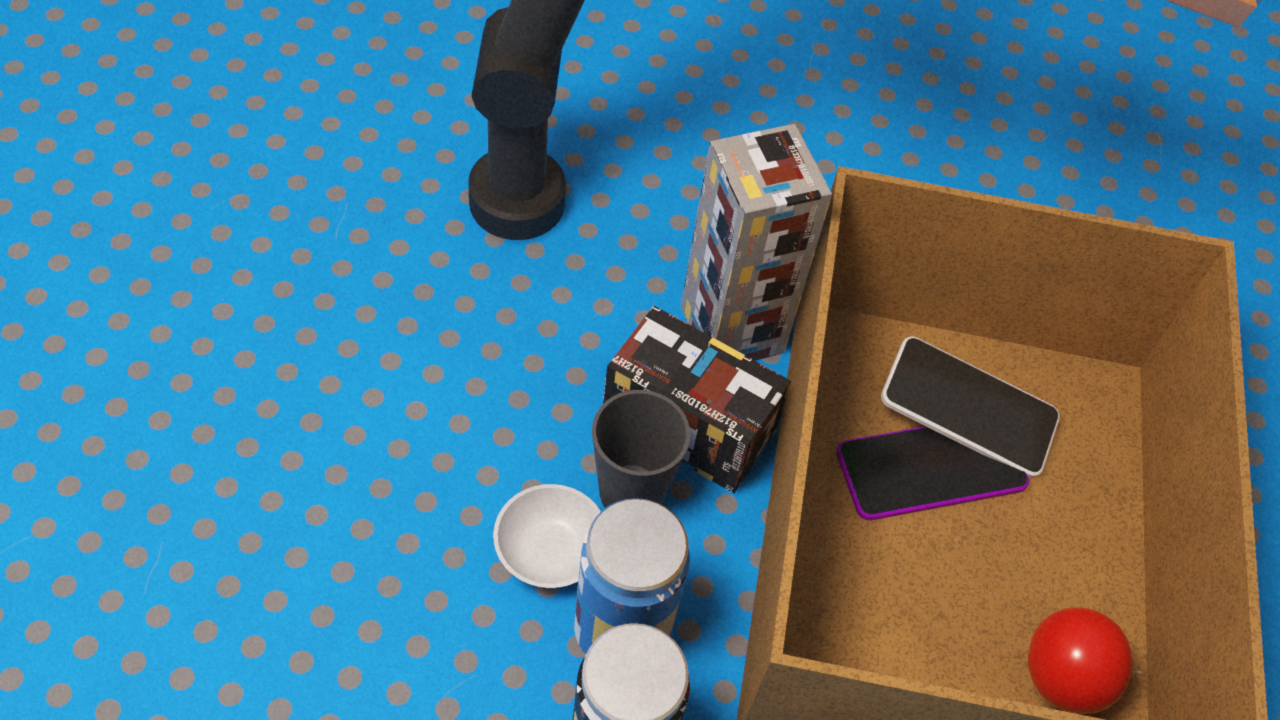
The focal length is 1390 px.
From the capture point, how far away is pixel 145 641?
0.982m

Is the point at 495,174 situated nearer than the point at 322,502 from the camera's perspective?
No

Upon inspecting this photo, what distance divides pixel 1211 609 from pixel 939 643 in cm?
19.2

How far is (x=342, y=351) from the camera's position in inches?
44.32

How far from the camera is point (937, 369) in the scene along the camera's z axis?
1125 mm

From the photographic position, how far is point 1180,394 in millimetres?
1069

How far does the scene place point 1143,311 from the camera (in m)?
1.115

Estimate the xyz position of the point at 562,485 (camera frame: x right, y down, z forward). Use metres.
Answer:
(-0.058, 0.094, 1.045)

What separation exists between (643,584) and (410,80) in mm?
615

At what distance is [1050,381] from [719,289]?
30.7 centimetres

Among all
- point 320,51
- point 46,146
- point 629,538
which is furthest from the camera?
point 320,51

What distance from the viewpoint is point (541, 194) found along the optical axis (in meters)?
1.186

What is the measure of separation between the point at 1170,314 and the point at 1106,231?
0.115 meters

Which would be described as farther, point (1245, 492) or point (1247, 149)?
point (1247, 149)

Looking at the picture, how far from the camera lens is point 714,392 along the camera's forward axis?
40.96 inches

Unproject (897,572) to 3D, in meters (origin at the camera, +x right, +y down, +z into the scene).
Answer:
(0.195, 0.161, 1.054)

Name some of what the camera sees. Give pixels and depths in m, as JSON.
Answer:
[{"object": "bowl", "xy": [544, 534], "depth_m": 1.047}, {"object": "phone", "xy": [970, 406], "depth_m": 1.116}]

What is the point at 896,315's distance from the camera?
1.178 meters
